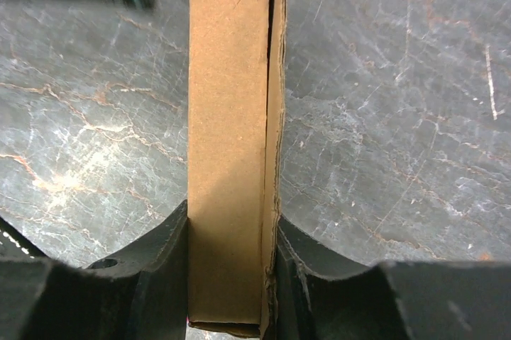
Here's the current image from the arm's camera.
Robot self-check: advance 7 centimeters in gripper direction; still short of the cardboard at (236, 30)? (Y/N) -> N
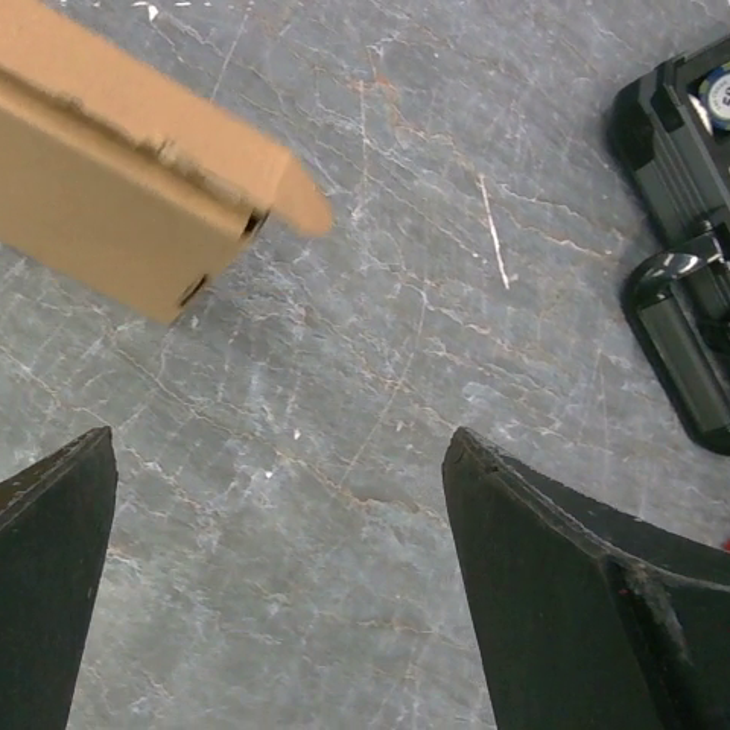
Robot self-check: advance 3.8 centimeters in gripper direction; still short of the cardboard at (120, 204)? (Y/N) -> Y
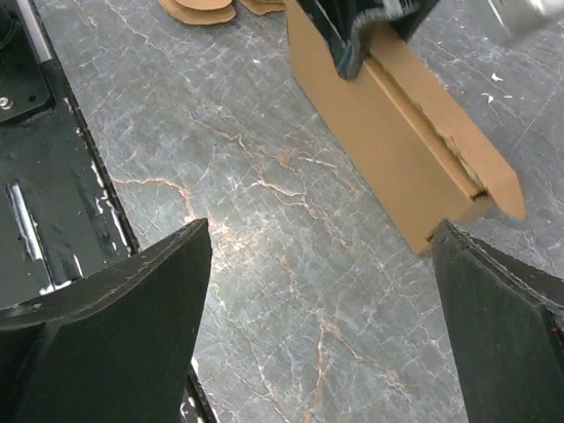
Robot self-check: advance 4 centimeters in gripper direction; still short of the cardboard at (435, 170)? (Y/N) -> Y
